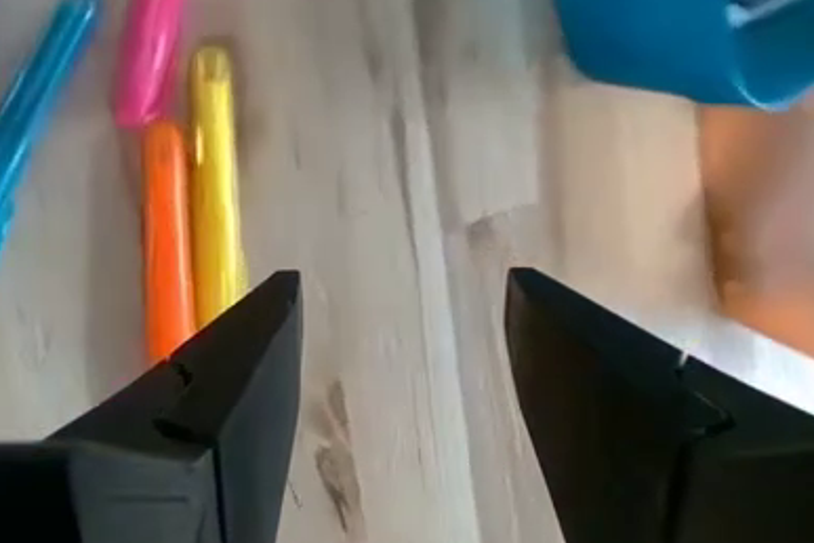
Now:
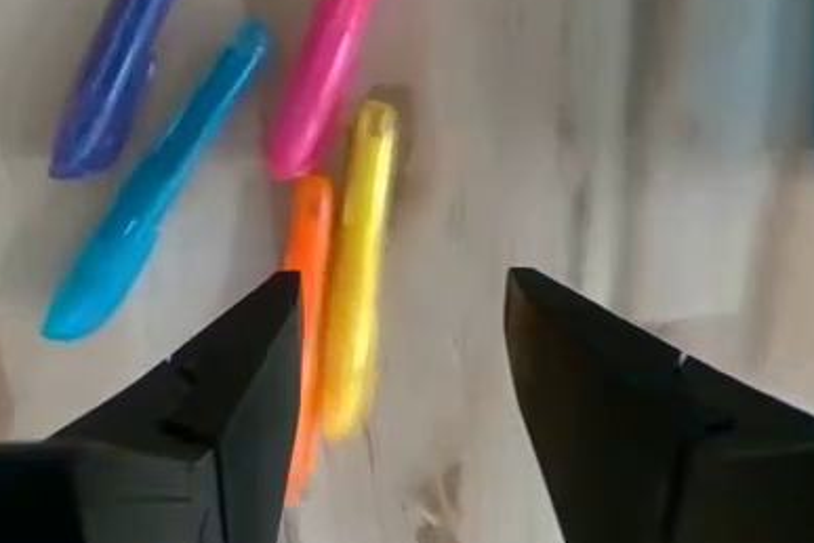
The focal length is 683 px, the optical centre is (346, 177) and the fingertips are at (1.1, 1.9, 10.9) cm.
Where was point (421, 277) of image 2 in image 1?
[274, 208]
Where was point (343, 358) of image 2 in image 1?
[216, 295]
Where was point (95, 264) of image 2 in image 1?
out of view
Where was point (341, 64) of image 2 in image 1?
[171, 15]
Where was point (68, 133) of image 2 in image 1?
out of view
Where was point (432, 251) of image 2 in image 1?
[279, 179]
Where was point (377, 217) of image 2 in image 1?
[227, 154]
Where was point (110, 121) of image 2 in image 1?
out of view
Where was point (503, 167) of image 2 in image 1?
[329, 97]
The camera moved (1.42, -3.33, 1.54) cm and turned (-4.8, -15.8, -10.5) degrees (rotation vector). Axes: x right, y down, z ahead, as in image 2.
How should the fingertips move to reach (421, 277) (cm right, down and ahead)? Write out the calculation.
Match in image 1: (274, 208)
Lens distortion: small
With the camera's turn undone = (274, 208) rotated by (4.8, 15.8, 10.5) degrees = (464, 154)
Disparity in y = 154 - 277 = -123 px
Pixels from centre = 154 - 177 = -23 px
Depth = (focal length × move down - pixels from centre × move ahead) / disparity = (683 × (-3.33) - (-23) × 1.54) / (-123) = (-2274.39 - (-35.42)) / (-123) = -2238.97 / (-123) = 18.2 cm
Right of the camera = (x - centre x) × depth / focal length = (421 - 346) × 18.2 / 683 = 2.0 cm
Down from the camera = (y - centre y) × depth / focal length = (277 - 177) × 18.2 / 683 = 2.7 cm
From the fingertips = (right, down, depth) - fingertips = (2.0, 2.7, 18.2) - (1.1, 1.9, 10.9) = (0.9, 0.8, 7.3) cm
Between the fingers? no
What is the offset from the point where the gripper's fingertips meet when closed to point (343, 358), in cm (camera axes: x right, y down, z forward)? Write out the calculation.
Match in image 1: (216, 295)
Lens distortion: small
With the camera's turn undone = (216, 295) rotated by (4.8, 15.8, 10.5) degrees = (392, 227)
Disparity in y = 227 - 358 = -131 px
Pixels from centre = 227 - 177 = 50 px
Depth = (focal length × move down - pixels from centre × move ahead) / disparity = (683 × (-3.33) - 50 × 1.54) / (-131) = (-2274.39 - 77) / (-131) = -2351.39 / (-131) = 17.9 cm
Right of the camera = (x - centre x) × depth / focal length = (343 - 346) × 17.9 / 683 = -0.1 cm
Down from the camera = (y - centre y) × depth / focal length = (358 - 177) × 17.9 / 683 = 4.7 cm
From the fingertips = (right, down, depth) - fingertips = (-0.1, 4.7, 17.9) - (1.1, 1.9, 10.9) = (-1.2, 2.8, 7.0) cm
Between the fingers? no
